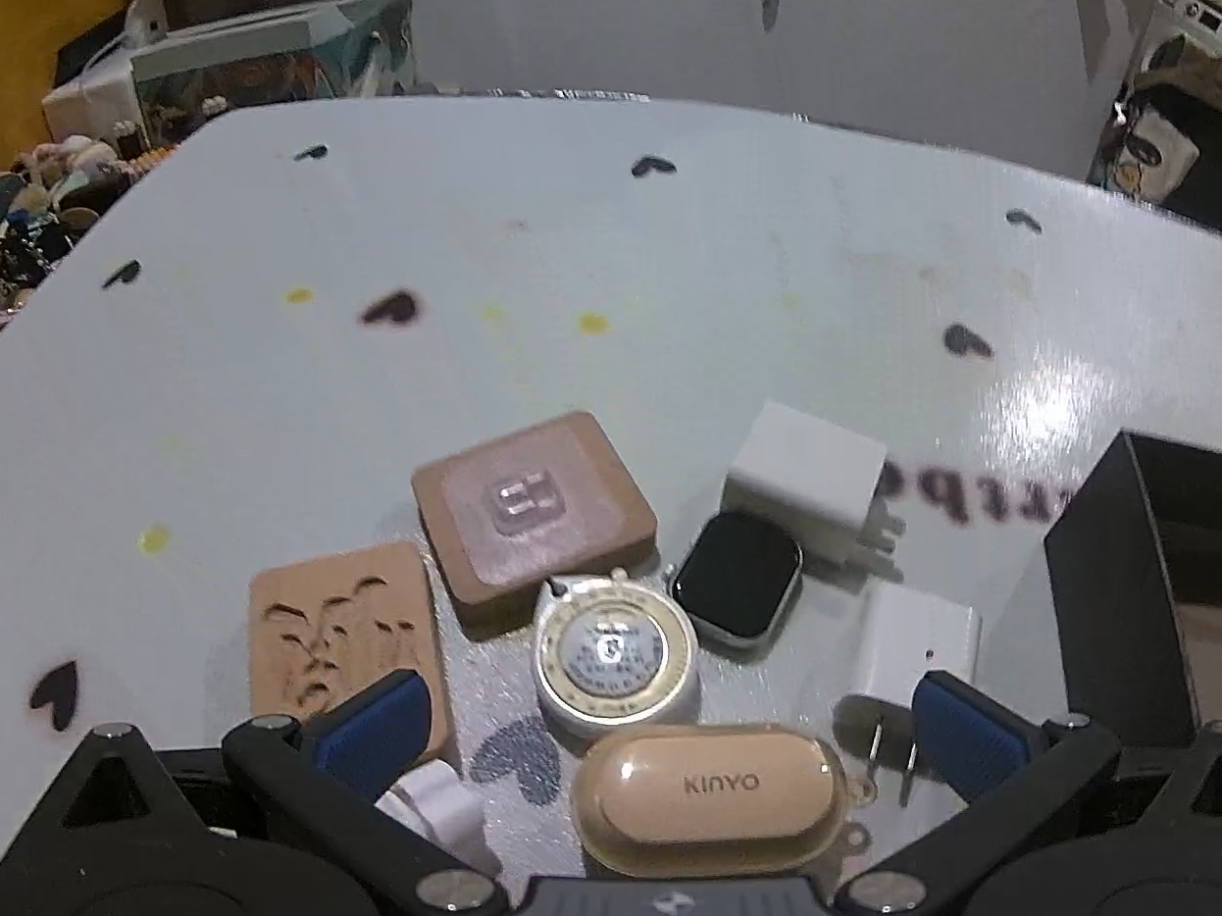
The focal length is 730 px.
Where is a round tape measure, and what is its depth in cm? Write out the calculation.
Position in the image: (615, 647)
Edge pixels: (533, 662), (695, 644)
Size in the image = sqrt((695 - 533)^2 + (662 - 644)^2) = 163 px
Real size: about 4.9 cm
Depth = focal length * real size / size in the image = 730 * 4.9 / 163 = 21.9 cm
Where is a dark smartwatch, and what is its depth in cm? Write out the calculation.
Position in the image: (735, 585)
Edge pixels: (687, 555), (788, 606)
Size in the image = sqrt((788 - 687)^2 + (606 - 555)^2) = 113 px
Real size: about 3.8 cm
Depth = focal length * real size / size in the image = 730 * 3.8 / 113 = 24.5 cm
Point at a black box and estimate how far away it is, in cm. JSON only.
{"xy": [1214, 585], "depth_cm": 25.9}
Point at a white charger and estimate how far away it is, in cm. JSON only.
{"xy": [806, 475], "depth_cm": 24.9}
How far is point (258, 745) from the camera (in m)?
0.08
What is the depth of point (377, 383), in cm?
30.0
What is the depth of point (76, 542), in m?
0.24
